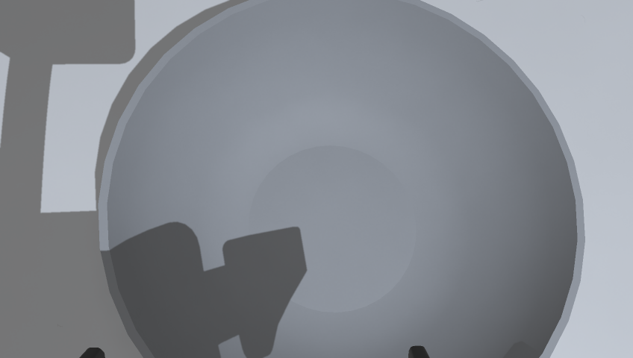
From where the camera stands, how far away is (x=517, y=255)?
25.5 cm

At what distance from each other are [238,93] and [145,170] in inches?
2.10

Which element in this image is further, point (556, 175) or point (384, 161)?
point (384, 161)

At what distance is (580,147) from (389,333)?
0.431 ft

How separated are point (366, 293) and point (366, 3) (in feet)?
0.398

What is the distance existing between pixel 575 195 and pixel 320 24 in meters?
0.122

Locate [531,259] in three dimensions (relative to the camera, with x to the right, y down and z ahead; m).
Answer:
(0.085, 0.032, 0.249)

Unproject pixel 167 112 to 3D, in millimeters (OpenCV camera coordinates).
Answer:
(-58, -26, 246)

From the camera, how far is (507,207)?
0.263 metres

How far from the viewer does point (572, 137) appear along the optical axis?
303 mm

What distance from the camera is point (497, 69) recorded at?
0.832 ft

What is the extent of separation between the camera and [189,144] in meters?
0.259

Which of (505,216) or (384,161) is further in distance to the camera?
(384,161)

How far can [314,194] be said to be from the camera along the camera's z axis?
0.278 metres

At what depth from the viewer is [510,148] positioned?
0.262 meters

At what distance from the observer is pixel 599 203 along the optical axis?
0.295 metres

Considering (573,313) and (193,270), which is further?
(573,313)
